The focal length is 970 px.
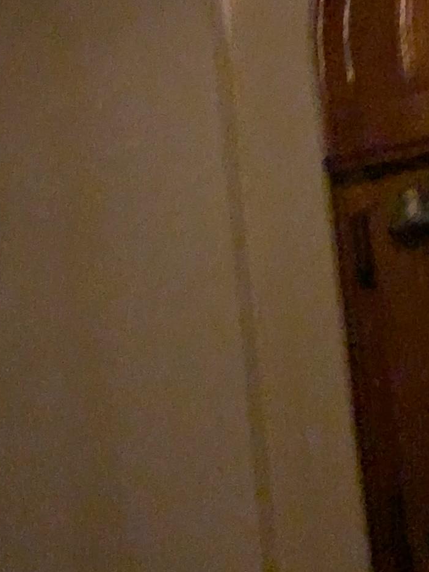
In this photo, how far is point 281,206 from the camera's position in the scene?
12.2ft

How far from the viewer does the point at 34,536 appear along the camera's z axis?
12.3ft

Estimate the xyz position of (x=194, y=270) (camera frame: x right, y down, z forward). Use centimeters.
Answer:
(-7, -6, 367)

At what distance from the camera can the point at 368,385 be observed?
359 centimetres

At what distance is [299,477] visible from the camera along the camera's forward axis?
11.7 feet

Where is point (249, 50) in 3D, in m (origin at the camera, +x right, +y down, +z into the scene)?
(0.14, -0.94, 3.87)

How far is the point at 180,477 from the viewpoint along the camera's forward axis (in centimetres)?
359

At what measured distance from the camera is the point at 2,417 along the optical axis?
12.7ft

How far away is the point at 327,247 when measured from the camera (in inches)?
144

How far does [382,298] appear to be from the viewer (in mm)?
3582

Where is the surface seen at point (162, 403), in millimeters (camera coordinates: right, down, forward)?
(-192, 437, 3644)

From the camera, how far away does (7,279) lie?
3935 mm
